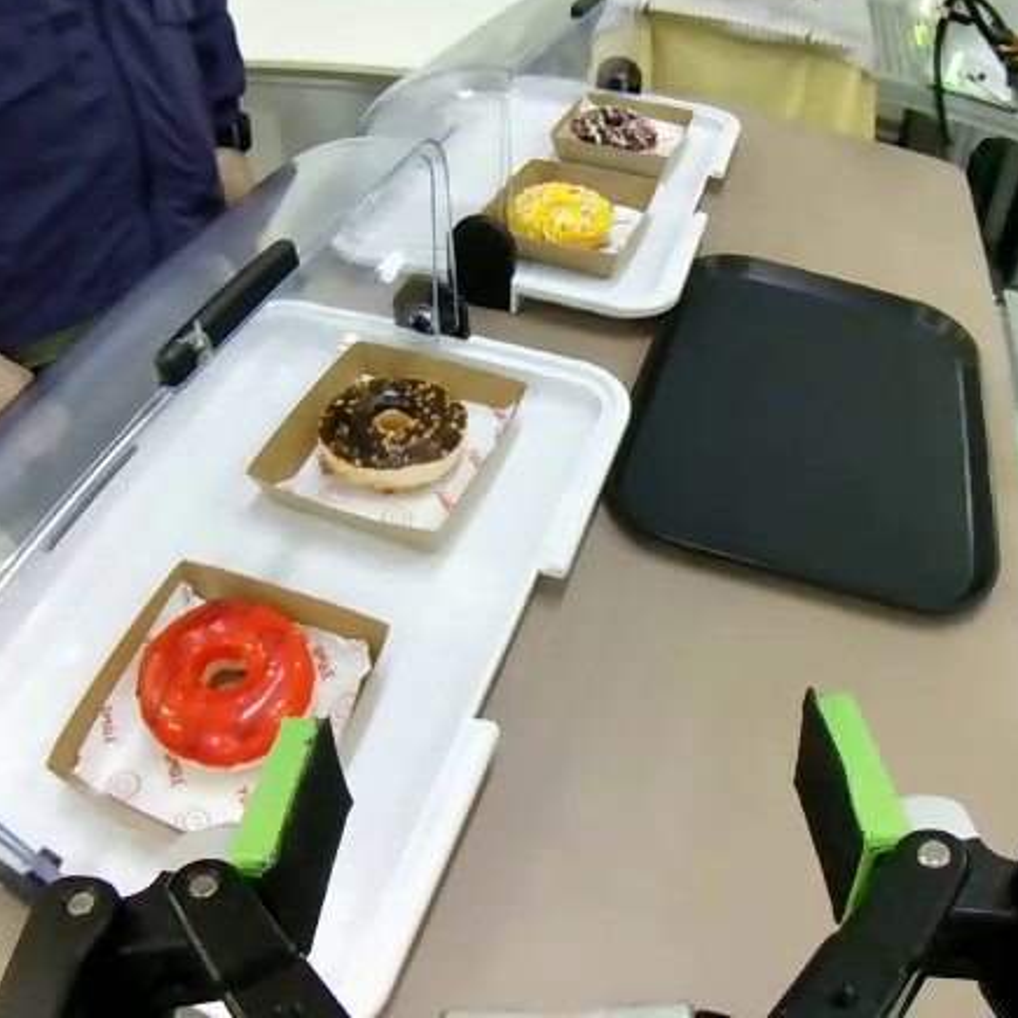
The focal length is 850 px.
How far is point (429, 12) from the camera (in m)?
1.305
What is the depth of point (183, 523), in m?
0.507
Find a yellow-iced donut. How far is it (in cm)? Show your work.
Pixel: (548, 211)
Opposite edges: (514, 204), (612, 224)
Apparent span = √((612 − 514)² + (224 − 204)²) = 100 px
Physical span ≈ 8.8 cm
Distance = focal length × physical span / apparent span = 850 × 8.8 / 100 = 74.8 cm
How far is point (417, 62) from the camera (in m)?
1.112
